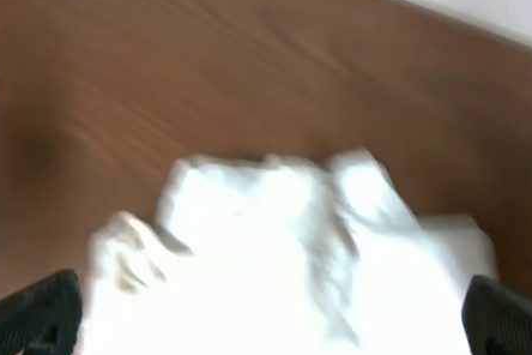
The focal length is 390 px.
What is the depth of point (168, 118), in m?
0.427
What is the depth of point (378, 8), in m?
0.472
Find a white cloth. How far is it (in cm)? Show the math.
Pixel: (340, 295)
Edge pixels: (92, 265), (493, 265)
Apparent size = 493 − 92 = 401 px
Actual size ≈ 37.2 cm
Distance = focal length × actual size ÷ apparent size = 390 × 37.2 ÷ 401 = 36.2 cm
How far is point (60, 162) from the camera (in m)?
0.413
